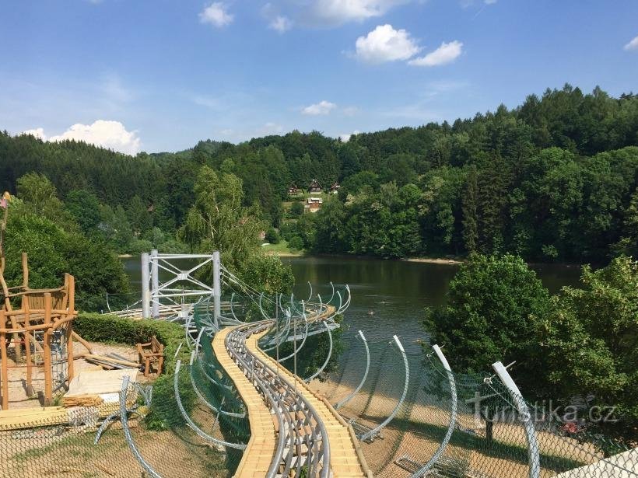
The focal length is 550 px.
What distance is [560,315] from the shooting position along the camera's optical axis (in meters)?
11.4

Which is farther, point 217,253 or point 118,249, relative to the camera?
point 118,249

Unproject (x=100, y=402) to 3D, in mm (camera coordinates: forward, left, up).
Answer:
(10802, 4392, -3288)

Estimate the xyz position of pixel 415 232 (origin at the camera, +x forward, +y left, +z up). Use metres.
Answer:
(65.28, -11.37, 0.73)

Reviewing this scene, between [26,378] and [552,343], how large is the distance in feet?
40.4

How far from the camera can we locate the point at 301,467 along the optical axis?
6278 mm

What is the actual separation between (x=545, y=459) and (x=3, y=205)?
41.0 ft

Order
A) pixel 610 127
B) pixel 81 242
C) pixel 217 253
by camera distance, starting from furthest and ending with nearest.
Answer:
1. pixel 610 127
2. pixel 81 242
3. pixel 217 253

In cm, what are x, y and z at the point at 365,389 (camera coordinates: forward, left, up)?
(1228, -103, -337)

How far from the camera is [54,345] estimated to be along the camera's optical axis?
631 inches

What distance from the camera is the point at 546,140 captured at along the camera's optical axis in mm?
73316

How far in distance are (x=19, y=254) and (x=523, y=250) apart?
46176 mm

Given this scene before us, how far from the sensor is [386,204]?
70.8 metres

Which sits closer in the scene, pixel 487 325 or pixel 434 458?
pixel 434 458

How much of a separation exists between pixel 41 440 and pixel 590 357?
10072 millimetres

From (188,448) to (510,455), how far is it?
225 inches

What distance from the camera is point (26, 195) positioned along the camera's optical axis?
41.4 meters

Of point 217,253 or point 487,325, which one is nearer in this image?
point 487,325

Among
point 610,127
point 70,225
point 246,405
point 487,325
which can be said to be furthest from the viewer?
point 610,127

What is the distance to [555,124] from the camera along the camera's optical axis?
7642 centimetres

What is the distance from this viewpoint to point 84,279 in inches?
1072

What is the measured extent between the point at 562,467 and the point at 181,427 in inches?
249

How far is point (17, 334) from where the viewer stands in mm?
13941
